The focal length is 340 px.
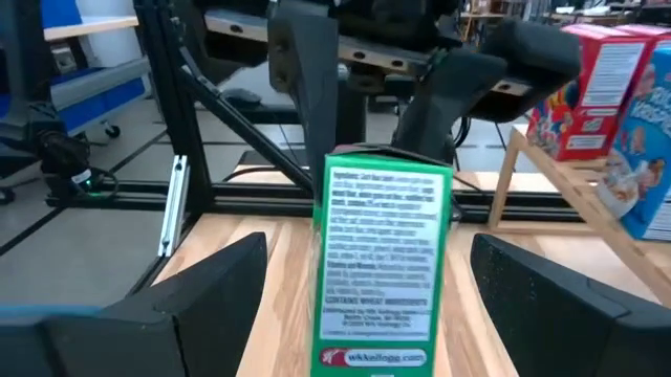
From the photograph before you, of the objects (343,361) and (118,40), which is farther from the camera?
(118,40)

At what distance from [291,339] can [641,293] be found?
43.7 centimetres

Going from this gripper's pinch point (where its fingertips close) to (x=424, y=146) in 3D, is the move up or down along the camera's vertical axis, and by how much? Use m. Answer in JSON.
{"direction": "up", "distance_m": 0.038}

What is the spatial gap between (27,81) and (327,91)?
63.9cm

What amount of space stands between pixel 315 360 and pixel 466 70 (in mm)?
130

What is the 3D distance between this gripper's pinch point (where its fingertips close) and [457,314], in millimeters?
341

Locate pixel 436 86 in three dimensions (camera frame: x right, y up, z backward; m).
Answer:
(0.043, 0.047, -0.150)

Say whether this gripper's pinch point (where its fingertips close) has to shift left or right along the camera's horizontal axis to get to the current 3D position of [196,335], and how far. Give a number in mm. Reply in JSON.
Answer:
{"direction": "left", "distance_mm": 38}

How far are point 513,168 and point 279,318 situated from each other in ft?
1.220

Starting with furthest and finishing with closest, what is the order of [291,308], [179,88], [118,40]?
[118,40]
[179,88]
[291,308]

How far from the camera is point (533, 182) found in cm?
63.3

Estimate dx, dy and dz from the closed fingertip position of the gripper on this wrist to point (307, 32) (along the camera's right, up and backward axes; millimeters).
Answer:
(-24, 82, -26)

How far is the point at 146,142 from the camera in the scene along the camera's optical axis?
307.6cm

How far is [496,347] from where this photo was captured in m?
0.360

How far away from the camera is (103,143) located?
3.065 meters

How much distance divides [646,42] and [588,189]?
131 mm

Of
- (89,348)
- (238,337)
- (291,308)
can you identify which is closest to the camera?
(89,348)

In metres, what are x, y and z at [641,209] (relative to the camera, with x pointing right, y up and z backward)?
(0.220, -0.014, -0.244)

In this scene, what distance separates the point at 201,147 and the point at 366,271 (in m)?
0.498

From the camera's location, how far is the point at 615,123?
32.9 centimetres

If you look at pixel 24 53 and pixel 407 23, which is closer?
pixel 407 23

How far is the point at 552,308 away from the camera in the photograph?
0.230 ft

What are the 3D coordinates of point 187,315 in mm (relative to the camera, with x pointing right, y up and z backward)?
(-28, -23, -61)

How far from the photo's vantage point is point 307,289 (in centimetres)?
43.5

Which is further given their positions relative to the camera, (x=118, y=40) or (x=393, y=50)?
(x=118, y=40)

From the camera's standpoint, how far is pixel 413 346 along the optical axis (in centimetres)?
10.9

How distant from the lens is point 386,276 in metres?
0.107
